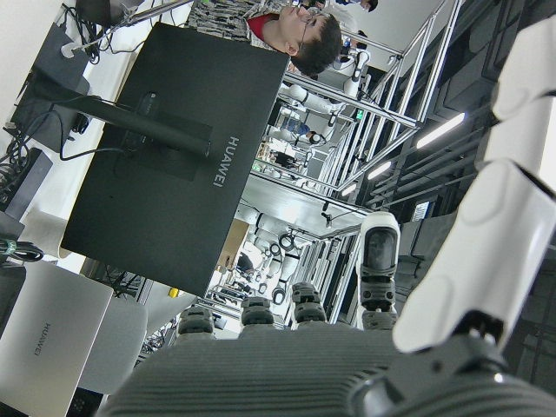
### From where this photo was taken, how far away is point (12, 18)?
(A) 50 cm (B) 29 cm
A

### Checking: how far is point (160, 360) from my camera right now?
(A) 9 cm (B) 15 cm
A

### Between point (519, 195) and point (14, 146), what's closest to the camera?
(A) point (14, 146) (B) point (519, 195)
B

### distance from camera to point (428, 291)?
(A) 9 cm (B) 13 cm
A

